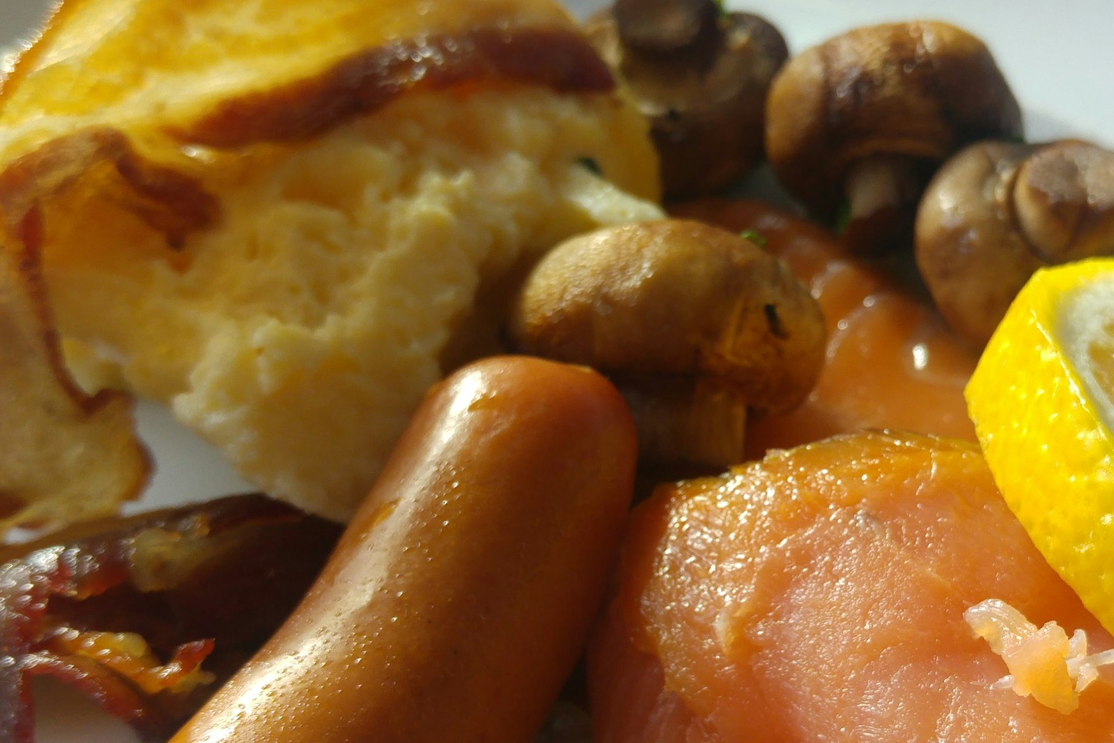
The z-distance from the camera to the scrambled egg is 16.2cm.
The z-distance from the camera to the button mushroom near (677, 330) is 15.4cm.
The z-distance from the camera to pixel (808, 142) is 18.4cm.
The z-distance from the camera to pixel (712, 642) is 14.0cm.
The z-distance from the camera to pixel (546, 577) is 14.0cm.
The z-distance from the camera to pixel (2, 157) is 15.4cm.
